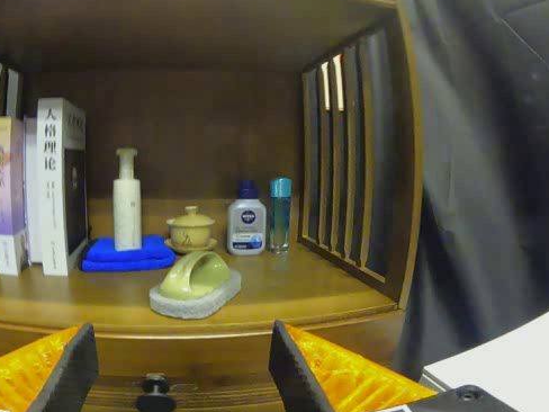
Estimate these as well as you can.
What distance is there between the point at x=140, y=176 and the point at x=500, y=188? Answer in inches. Return JSON. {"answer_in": 37.6}
Checking: how far is the point at x=368, y=313 from the point at x=186, y=127? Answer in inches. Return JSON. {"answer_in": 18.9}
Based on this photo, what's the distance between the point at x=381, y=349 and the point at x=248, y=336? Answer in inches. Return JSON. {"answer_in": 6.5}
Depth estimate for the point at x=381, y=349, please. Answer in inches. Return JSON. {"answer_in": 15.1}
Please report the distance between the lens and the point at x=275, y=292. Answer in inches. Return JSON. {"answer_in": 17.5}
